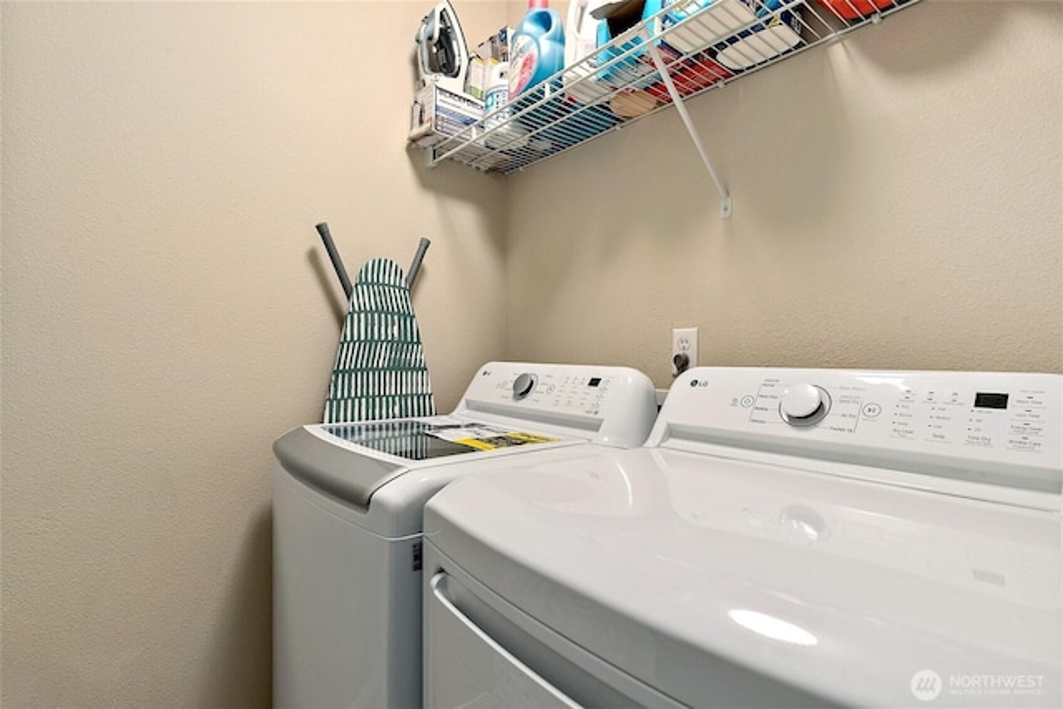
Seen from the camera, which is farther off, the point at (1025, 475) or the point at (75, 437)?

the point at (75, 437)

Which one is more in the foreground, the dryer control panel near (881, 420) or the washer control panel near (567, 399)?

the dryer control panel

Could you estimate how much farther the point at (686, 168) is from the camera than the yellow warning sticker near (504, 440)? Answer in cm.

roughly 21 cm

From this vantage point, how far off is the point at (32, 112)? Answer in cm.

roughly 123 cm

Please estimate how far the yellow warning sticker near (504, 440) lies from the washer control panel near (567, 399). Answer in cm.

roughly 20 cm

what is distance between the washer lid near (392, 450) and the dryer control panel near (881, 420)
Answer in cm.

roughly 81 cm

